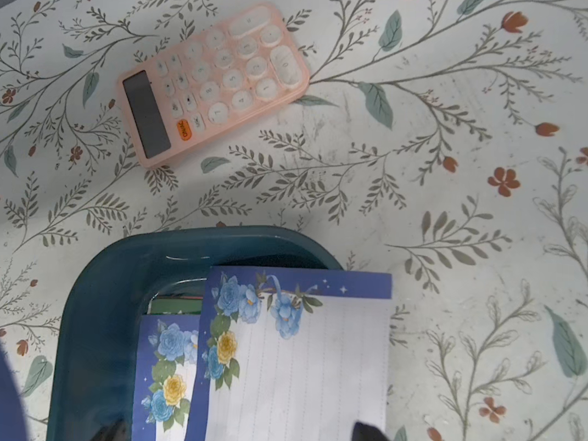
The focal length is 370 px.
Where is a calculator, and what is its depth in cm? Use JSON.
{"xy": [234, 73], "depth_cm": 28.1}
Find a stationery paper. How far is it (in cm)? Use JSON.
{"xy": [292, 327], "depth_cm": 19.2}
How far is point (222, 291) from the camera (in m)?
0.23
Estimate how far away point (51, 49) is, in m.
0.36
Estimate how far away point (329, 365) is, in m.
0.17
